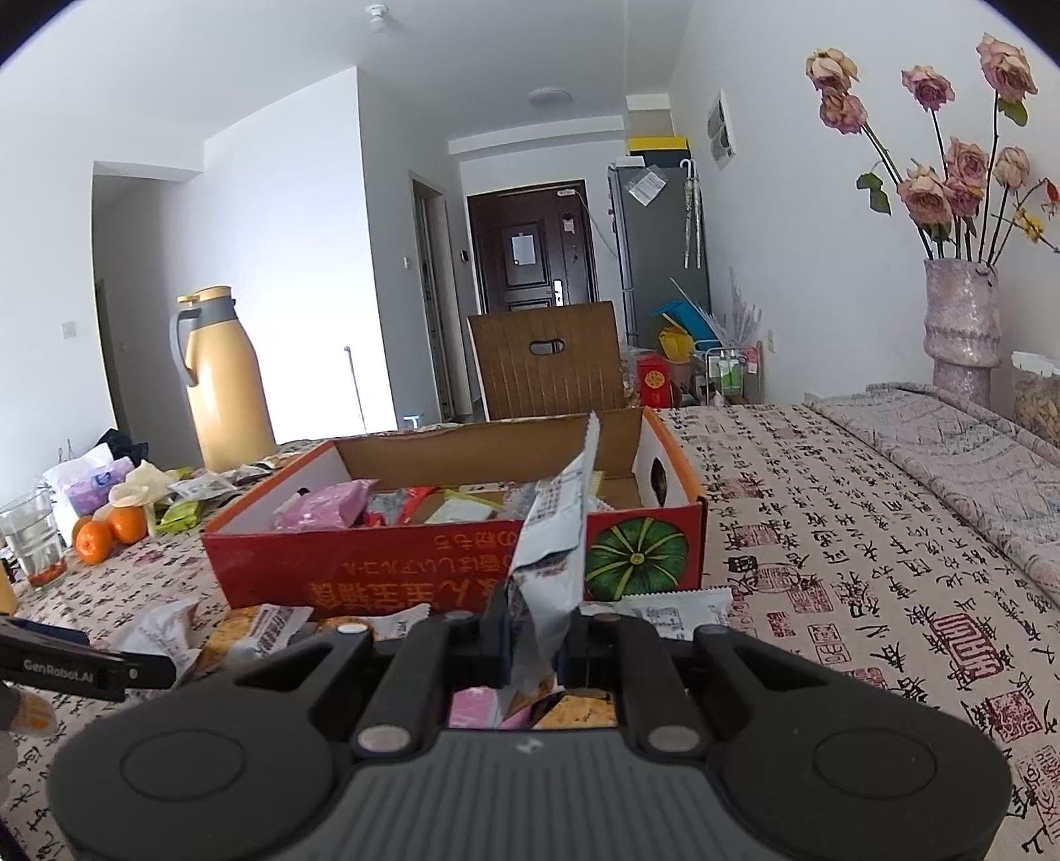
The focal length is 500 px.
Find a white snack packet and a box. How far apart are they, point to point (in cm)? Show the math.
White snack packet: pixel (546, 578), depth ≈ 11.5 cm
Box: pixel (542, 359), depth ≈ 124.8 cm
Gap across the image ≈ 33.1 cm
Depth gap = 124.8 - 11.5 = 113.3 cm
Distance = √(gap across the image² + depth gap²) = √(33.1² + 113.3²) = 118.0 cm
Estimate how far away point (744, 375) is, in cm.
192.7
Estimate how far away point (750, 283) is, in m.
1.874
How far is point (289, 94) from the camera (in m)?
2.166
